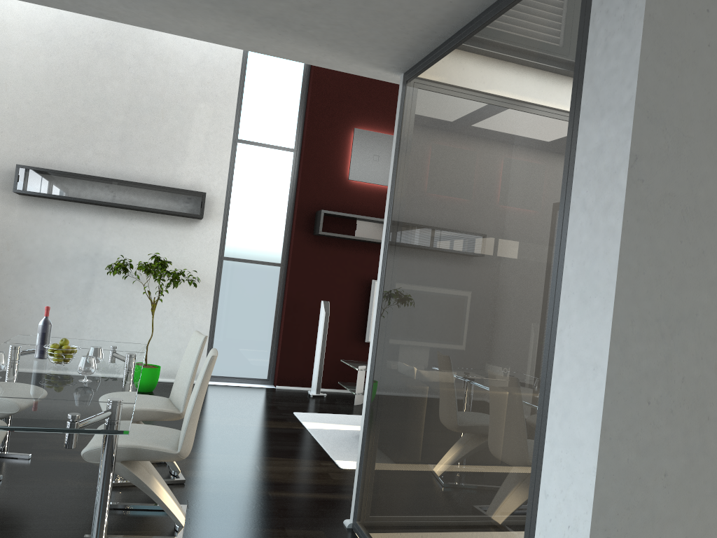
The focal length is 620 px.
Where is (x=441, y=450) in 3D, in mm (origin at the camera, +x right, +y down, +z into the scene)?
(358, 784, 2679)

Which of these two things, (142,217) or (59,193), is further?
(142,217)

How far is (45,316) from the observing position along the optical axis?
152 inches

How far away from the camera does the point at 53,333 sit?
7.06 meters

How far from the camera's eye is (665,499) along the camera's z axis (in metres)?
1.83

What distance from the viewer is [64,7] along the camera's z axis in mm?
3284

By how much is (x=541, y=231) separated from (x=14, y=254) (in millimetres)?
6547

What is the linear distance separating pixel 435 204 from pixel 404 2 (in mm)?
931

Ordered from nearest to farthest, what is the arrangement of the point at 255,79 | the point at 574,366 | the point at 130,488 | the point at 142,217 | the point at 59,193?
1. the point at 574,366
2. the point at 130,488
3. the point at 59,193
4. the point at 142,217
5. the point at 255,79

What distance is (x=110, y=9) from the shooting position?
10.6 feet

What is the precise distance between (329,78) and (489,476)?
260 inches

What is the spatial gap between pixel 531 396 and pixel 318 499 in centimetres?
237

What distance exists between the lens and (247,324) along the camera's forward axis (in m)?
7.93

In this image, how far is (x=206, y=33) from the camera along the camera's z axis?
3.42m

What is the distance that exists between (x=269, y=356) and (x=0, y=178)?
12.2ft

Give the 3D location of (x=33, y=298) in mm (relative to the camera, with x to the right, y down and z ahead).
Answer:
(-3663, 335, 6994)

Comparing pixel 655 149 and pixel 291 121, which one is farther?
pixel 291 121

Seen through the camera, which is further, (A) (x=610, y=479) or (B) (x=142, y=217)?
(B) (x=142, y=217)

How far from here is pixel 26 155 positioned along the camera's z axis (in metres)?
6.95

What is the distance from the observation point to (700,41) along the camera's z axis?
1.84 m

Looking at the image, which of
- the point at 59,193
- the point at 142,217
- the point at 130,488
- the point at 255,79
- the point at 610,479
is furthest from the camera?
the point at 255,79

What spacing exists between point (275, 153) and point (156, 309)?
2.46m

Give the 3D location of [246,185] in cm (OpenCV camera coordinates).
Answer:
(-142, -107, 790)
